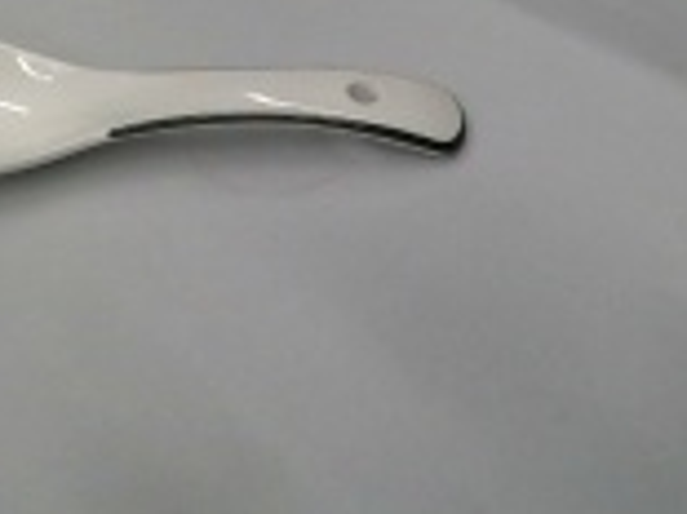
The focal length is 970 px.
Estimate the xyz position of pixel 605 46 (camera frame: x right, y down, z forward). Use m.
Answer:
(0.053, -0.043, 0.199)

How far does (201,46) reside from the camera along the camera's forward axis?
0.708 ft

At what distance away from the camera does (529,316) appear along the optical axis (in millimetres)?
161

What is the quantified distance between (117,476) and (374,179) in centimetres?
7.2

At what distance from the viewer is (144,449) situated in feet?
0.506

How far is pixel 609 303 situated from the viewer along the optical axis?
160mm

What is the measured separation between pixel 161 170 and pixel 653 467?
107 mm

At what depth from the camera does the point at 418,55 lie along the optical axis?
20.5 cm

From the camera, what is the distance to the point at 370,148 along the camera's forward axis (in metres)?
0.190

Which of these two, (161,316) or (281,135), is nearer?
(161,316)

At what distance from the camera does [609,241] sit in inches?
6.61

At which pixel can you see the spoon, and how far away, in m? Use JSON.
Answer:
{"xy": [90, 95], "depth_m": 0.198}

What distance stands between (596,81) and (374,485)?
0.095m

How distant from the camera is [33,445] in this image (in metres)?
0.157

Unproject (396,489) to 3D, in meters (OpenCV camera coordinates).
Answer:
(0.008, 0.034, 0.145)

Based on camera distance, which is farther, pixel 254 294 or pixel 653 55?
pixel 653 55

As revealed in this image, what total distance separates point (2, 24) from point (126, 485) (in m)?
0.133

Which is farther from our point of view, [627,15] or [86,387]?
[627,15]
